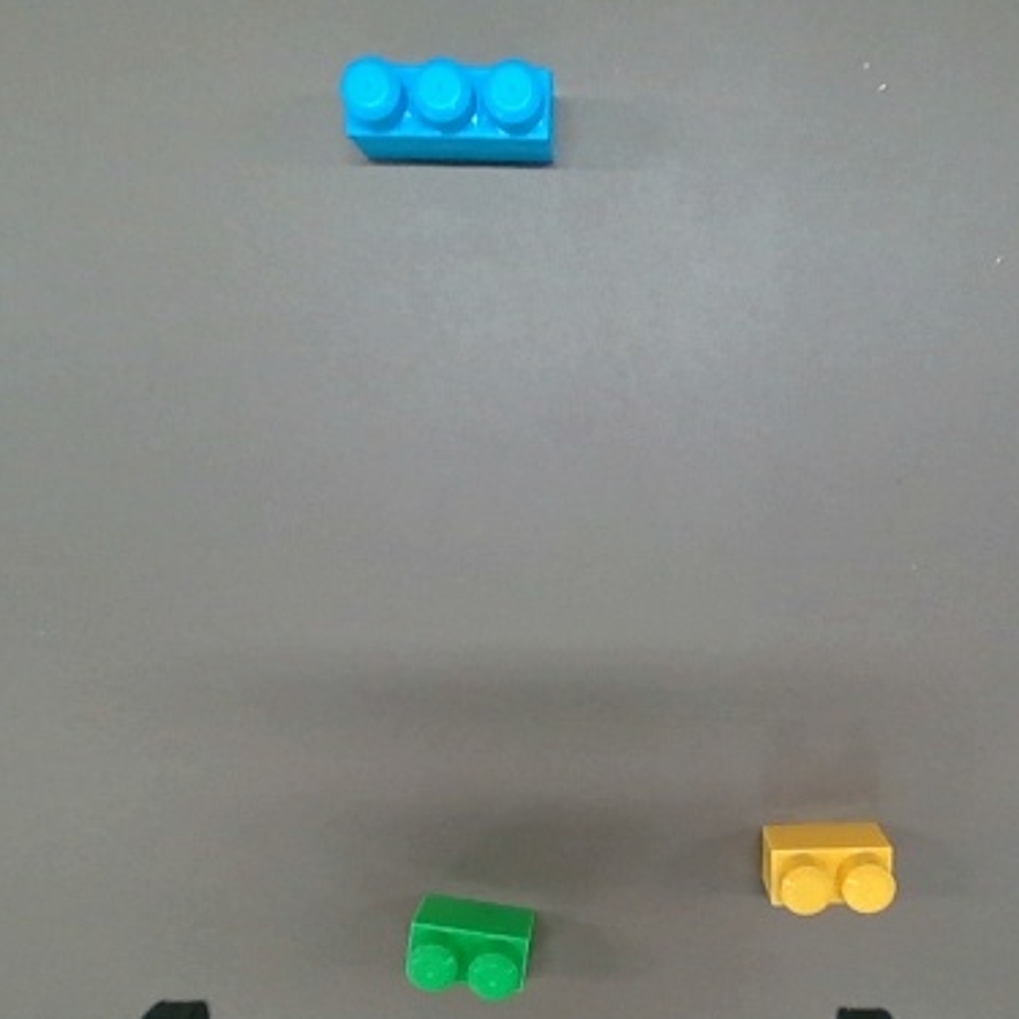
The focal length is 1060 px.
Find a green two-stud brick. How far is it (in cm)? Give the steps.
Position in the image: (472, 944)
Edges: (409, 939), (528, 957)
Span in the image = √((528 - 409)² + (957 - 939)²) = 120 px
Real span ≈ 6.2 cm
Distance from the camera = focal length · real span / span in the image = 1060 · 6.2 / 120 = 54.8 cm
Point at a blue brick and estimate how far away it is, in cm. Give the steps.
Position in the image: (442, 113)
Edges: (343, 106), (550, 114)
Span in the image = √((550 - 343)² + (114 - 106)²) = 207 px
Real span ≈ 9.3 cm
Distance from the camera = focal length · real span / span in the image = 1060 · 9.3 / 207 = 47.6 cm
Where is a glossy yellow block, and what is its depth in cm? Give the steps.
Position in the image: (818, 865)
Edges: (764, 869), (892, 869)
Span in the image = 892 - 764 = 128 px
Real span ≈ 6.4 cm
Distance from the camera = focal length · real span / span in the image = 1060 · 6.4 / 128 = 53.0 cm
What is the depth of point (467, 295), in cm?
53.0
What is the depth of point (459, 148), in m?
0.500
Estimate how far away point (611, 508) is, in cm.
54.7
